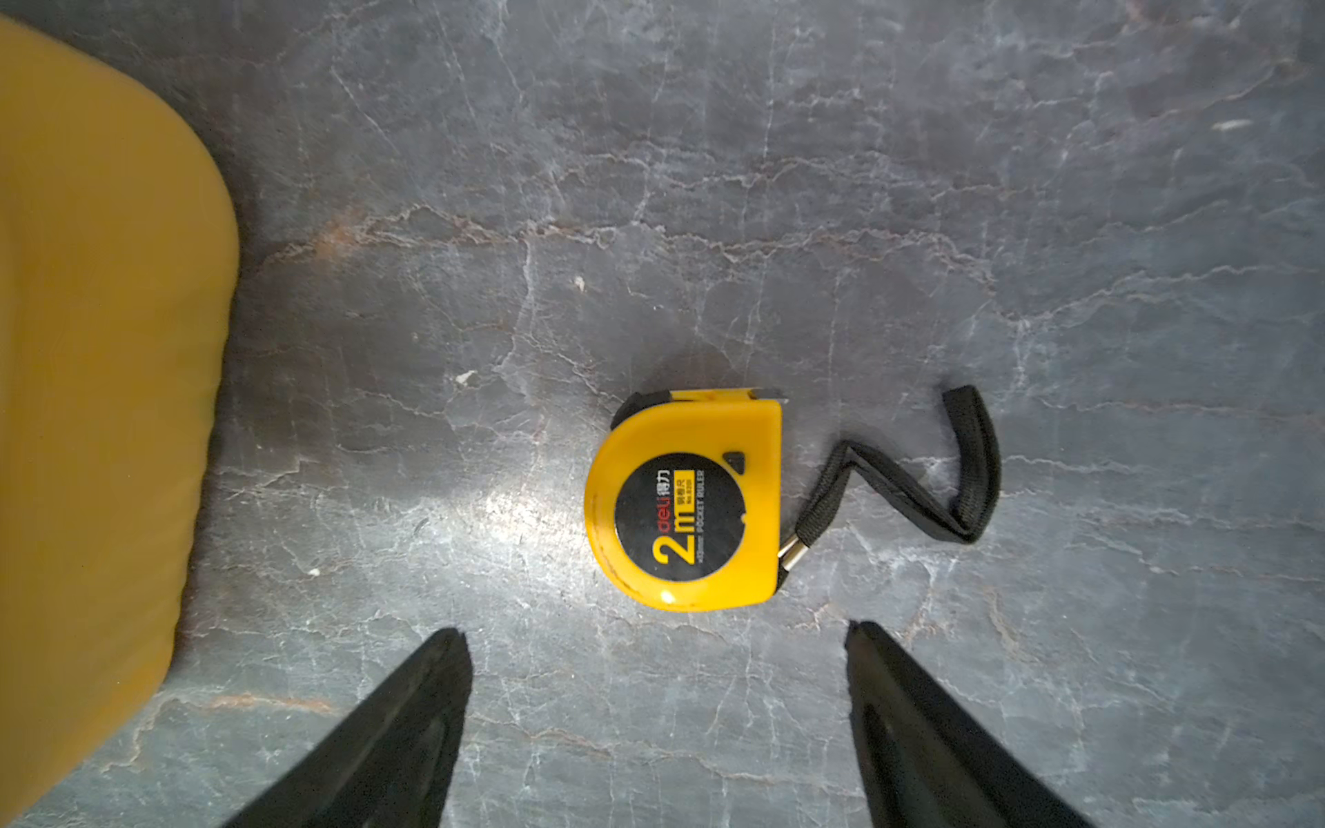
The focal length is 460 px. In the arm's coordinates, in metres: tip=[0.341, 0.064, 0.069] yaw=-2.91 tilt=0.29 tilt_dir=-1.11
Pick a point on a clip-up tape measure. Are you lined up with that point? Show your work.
Clip-up tape measure: pixel (683, 490)
Going straight down, the gripper lands at: (665, 572)
Gap right in the image ≈ 0.004 m
Gap up in the image ≈ 0.023 m
Image right, in the arm's axes = (cos(yaw), sin(yaw)) = (cos(-2.91), sin(-2.91)) = (-0.973, -0.230)
Image up, in the arm's axes = (-sin(yaw), cos(yaw)) = (0.230, -0.973)
Move = gap right × image right + gap up × image up = 0.004 × (-0.973, -0.230) + 0.023 × (0.230, -0.973) = (0.001, -0.023) m
New position = tip + move = (0.341, 0.064) + (0.001, -0.023) = (0.342, 0.041) m
Length of the move = √(0.001² + (-0.023)²) = 0.023 m
Lined up (within 0.02 m)? 0.023 ≥ 0.02, so no
